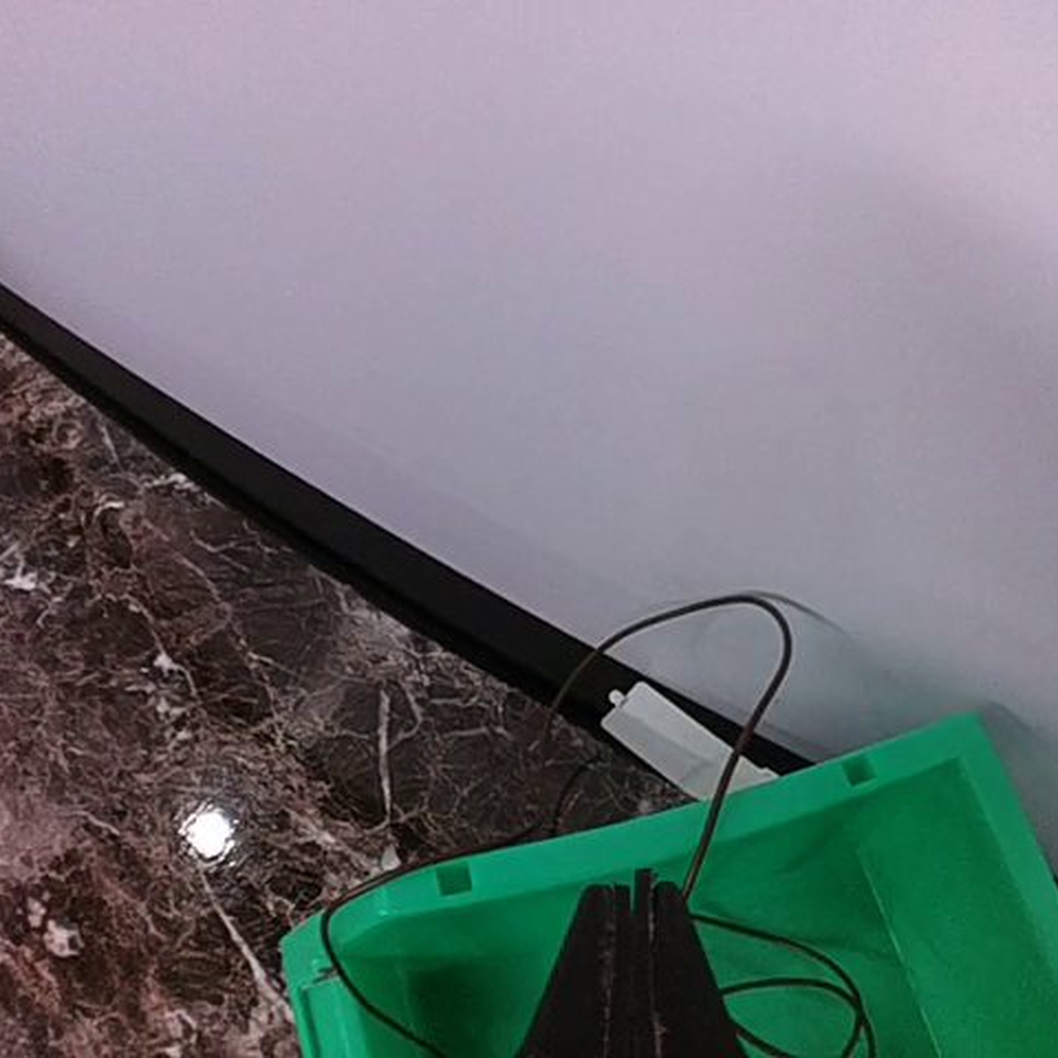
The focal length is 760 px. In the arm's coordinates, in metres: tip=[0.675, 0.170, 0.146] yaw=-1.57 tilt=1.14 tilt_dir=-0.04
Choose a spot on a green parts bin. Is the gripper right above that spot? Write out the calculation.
Green parts bin: at (891, 858)
Going straight down, the gripper lands at: (596, 989)
Error right in the picture ≈ 0.083 m
Error up in the picture ≈ 0.032 m
Picture right, in the arm's axes = (cos(yaw), sin(yaw)) = (cos(-1.57), sin(-1.57)) = (0.001, -1.000)
Picture up, in the arm's axes = (-sin(yaw), cos(yaw)) = (1.000, 0.001)
Move = error right · picture right + error up · picture up = 0.083 · (0.001, -1.000) + 0.032 · (1.000, 0.001) = (0.032, -0.083) m
New position = tip + move = (0.675, 0.170) + (0.032, -0.083) = (0.707, 0.087) m
Distance to move = √(0.032² + (-0.083)²) = 0.089 m
Lined up (within 0.02 m)? 0.089 ≥ 0.02, so no
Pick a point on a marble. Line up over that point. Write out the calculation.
Marble: at (195, 739)
Going straight down, the gripper lands at: (596, 989)
Error right in the picture ≈ -0.141 m
Error up in the picture ≈ 0.068 m
Picture right, in the arm's axes = (cos(yaw), sin(yaw)) = (cos(-1.57), sin(-1.57)) = (0.001, -1.000)
Picture up, in the arm's axes = (-sin(yaw), cos(yaw)) = (1.000, 0.001)
Move = error right · picture right + error up · picture up = -0.141 · (0.001, -1.000) + 0.068 · (1.000, 0.001) = (0.068, 0.141) m
New position = tip + move = (0.675, 0.170) + (0.068, 0.141) = (0.743, 0.311) m
Distance to move = √(0.068² + 0.141²) = 0.157 m
Lined up already (within 0.02 m)? 0.157 ≥ 0.02, so no
